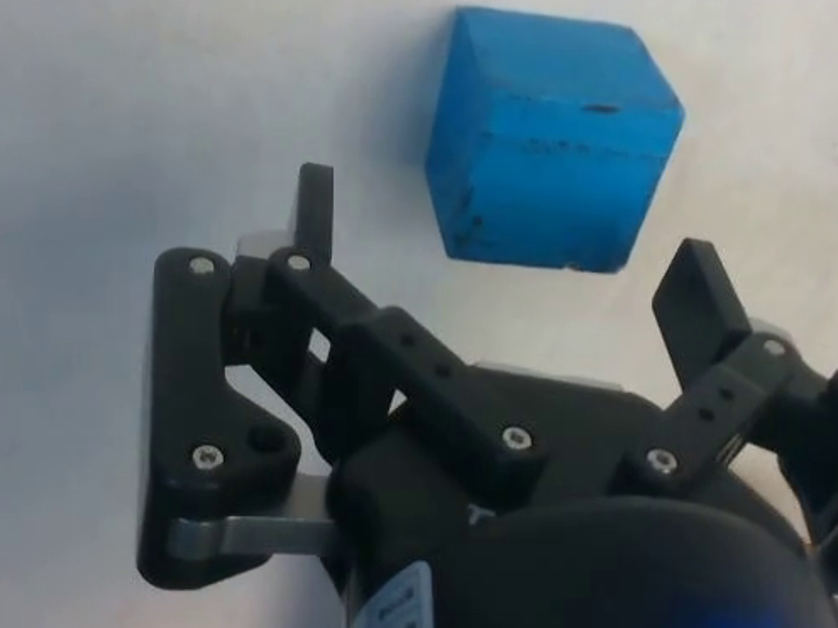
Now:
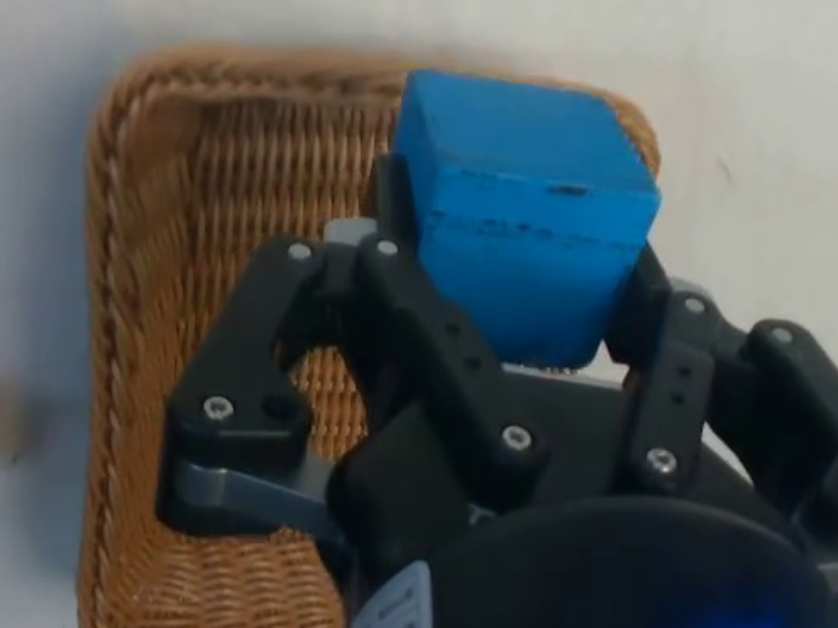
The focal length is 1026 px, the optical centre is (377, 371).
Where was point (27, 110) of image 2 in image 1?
hidden
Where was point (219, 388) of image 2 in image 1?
moved
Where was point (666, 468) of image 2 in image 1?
moved
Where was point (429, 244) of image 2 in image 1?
moved
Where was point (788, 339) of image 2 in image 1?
moved
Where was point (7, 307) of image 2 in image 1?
[243, 619]
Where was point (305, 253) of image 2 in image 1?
moved
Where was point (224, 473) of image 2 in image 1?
moved
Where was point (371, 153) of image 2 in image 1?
hidden
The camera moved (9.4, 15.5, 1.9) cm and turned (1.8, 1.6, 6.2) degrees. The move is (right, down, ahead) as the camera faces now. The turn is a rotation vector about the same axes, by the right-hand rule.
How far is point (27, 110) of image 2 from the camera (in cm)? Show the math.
Same point in image 1: hidden, so can't triangulate
Depth ≈ 37.6 cm
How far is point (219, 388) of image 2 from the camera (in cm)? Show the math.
Same point in image 1: it moved, so can't triangulate
Depth ≈ 15.0 cm
